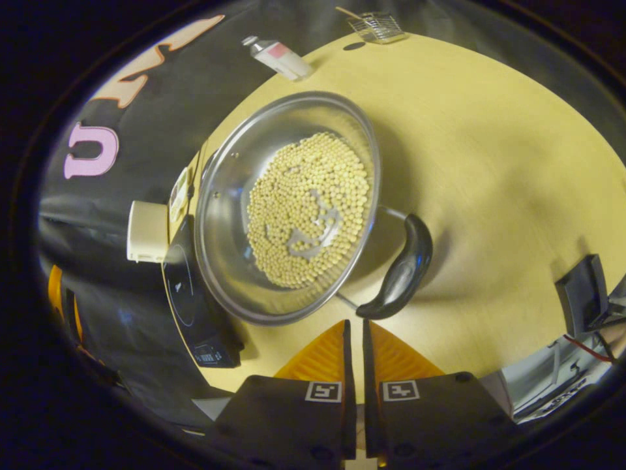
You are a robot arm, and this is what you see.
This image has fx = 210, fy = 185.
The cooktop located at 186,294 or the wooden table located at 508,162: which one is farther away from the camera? cooktop
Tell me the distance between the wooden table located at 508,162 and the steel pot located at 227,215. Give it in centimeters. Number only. 35.8
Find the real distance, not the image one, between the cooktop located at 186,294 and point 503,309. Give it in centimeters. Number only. 50.0
